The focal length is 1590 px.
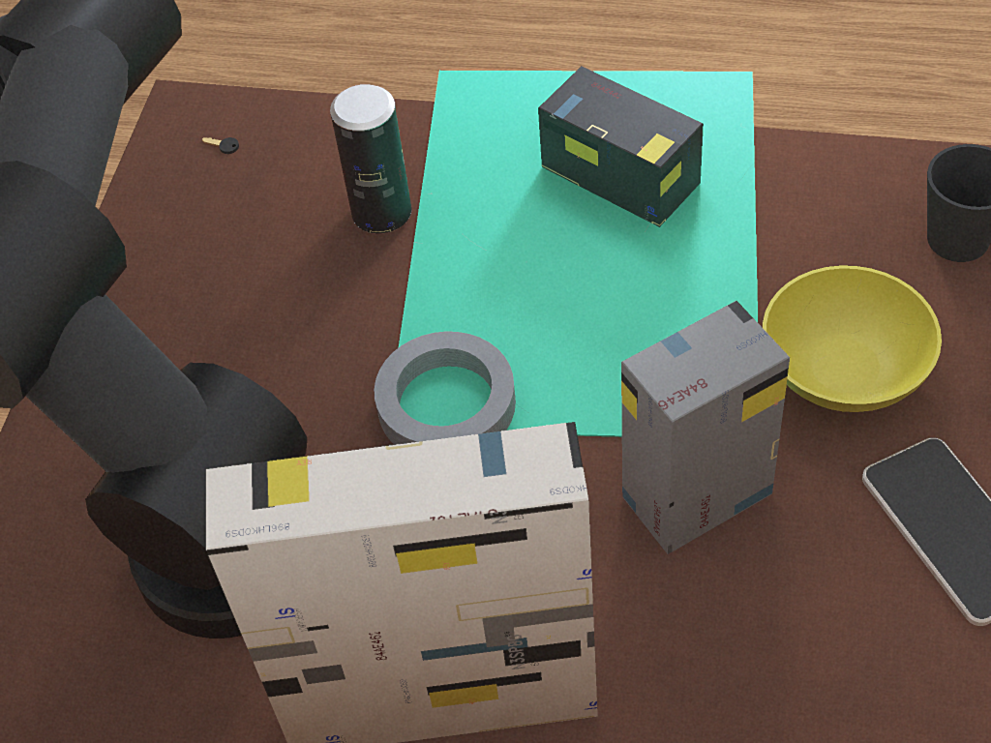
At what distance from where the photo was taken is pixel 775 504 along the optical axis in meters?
1.201

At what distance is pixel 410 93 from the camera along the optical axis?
237.9 cm

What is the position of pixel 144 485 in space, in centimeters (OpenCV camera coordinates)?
(-23.1, 7.5, 105.1)

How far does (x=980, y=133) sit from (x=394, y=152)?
1.214 m

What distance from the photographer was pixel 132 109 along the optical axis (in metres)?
2.400

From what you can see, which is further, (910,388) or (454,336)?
(454,336)

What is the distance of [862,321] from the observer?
1286 mm

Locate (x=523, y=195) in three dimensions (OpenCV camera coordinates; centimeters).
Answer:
(2.4, -15.5, 140.6)

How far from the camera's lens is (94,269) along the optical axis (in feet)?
3.336

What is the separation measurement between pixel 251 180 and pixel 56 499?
0.357 metres

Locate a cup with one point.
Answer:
(963, 186)

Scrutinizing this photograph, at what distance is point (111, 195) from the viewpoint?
1444 millimetres

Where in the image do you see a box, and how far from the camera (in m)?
(413, 584), 0.935 m

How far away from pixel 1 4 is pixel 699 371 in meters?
1.865

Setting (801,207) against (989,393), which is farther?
(801,207)

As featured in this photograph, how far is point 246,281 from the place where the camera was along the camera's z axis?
4.499 ft

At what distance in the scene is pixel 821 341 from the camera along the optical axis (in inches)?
50.55

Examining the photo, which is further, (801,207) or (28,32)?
(801,207)

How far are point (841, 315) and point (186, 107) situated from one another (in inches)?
25.40
